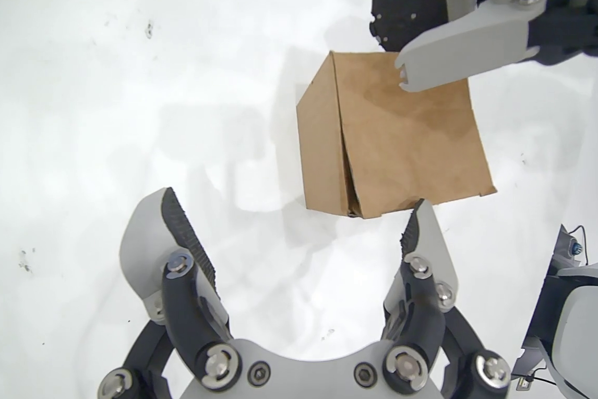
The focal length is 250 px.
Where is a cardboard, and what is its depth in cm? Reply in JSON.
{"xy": [377, 147], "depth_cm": 11.9}
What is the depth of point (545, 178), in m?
0.27
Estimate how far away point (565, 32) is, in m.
0.08
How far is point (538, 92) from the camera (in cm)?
26.4
